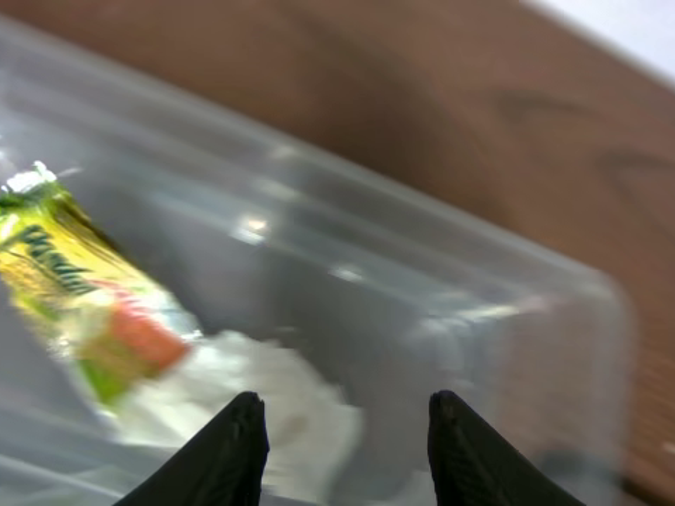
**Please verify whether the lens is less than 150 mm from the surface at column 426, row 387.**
No.

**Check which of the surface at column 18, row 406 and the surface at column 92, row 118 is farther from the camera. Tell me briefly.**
That's the surface at column 92, row 118.

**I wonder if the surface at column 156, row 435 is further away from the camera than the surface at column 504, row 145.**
No.

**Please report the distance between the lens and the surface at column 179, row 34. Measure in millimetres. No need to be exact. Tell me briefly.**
I'd say 283 mm.

